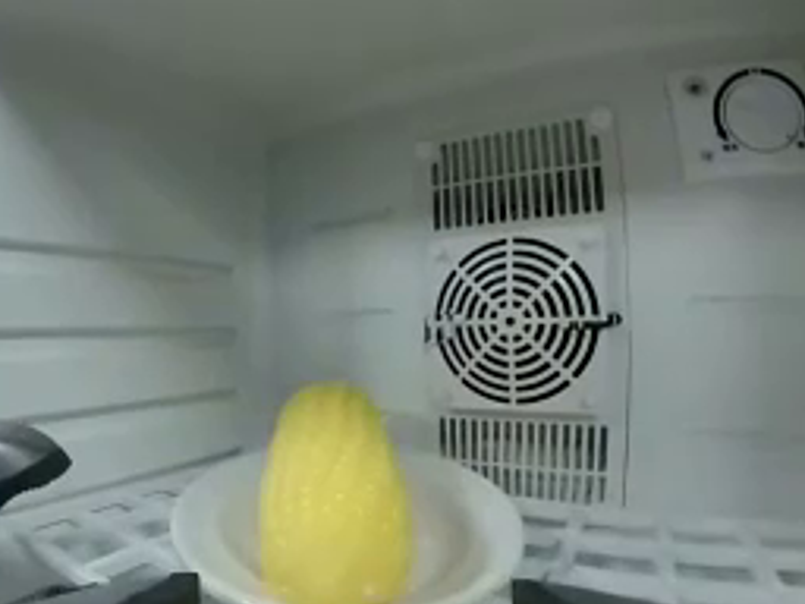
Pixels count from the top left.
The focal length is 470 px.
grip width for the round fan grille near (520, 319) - 79 millimetres
